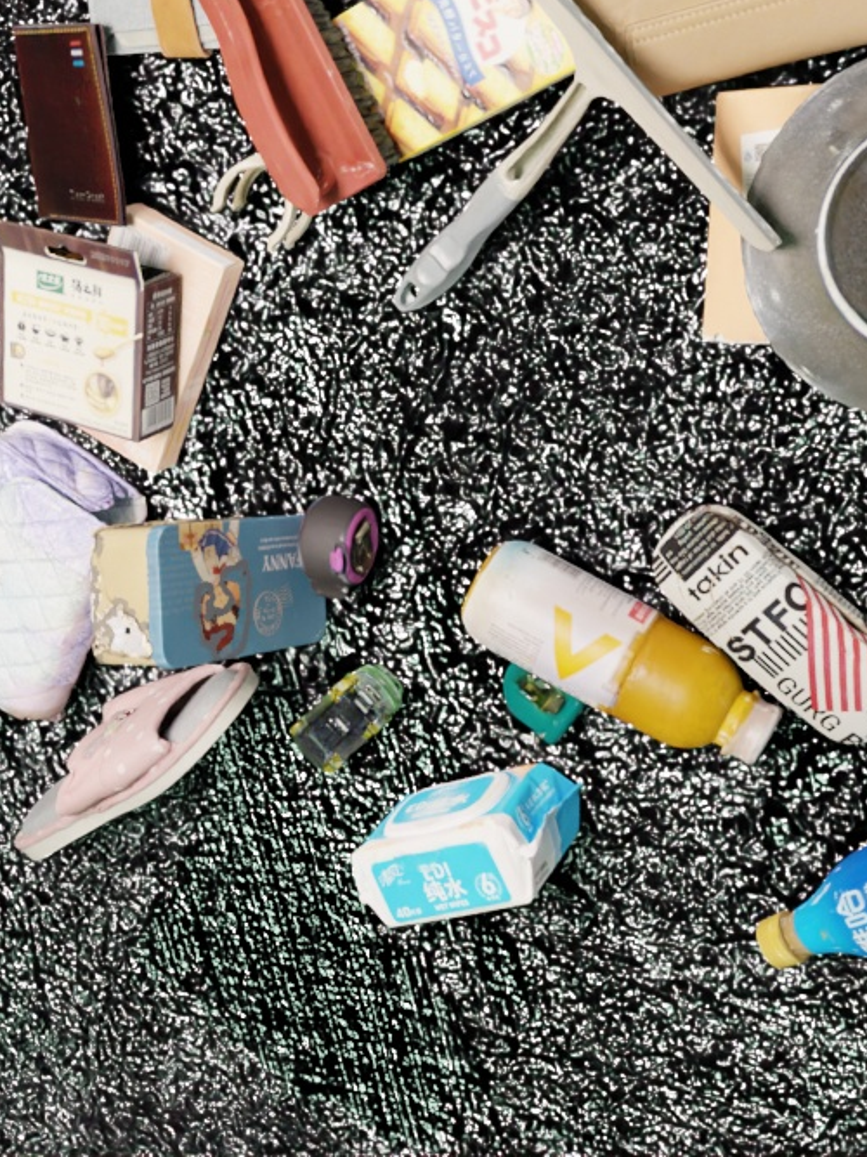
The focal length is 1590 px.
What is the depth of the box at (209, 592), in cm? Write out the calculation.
Edges: (92, 611), (325, 599)
True size ≈ 14.5 cm
Size in pixels = √((325 − 92)² + (611 − 599)²) = 233 px
Distance from the camera = focal length × true size / size in pixels = 1590 × 14.5 / 233 = 98.9 cm
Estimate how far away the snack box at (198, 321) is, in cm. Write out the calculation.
Edges: (185, 226), (108, 447)
True size ≈ 15.2 cm
Size in pixels = √((185 − 108)² + (447 − 226)²) = 234 px
Distance from the camera = focal length × true size / size in pixels = 1590 × 15.2 / 234 = 103.3 cm
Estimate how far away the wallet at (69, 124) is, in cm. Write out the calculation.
Edges: (56, 24), (81, 221)
True size ≈ 12.4 cm
Size in pixels = √((81 − 56)² + (221 − 24)²) = 199 px
Distance from the camera = focal length × true size / size in pixels = 1590 × 12.4 / 199 = 99.1 cm
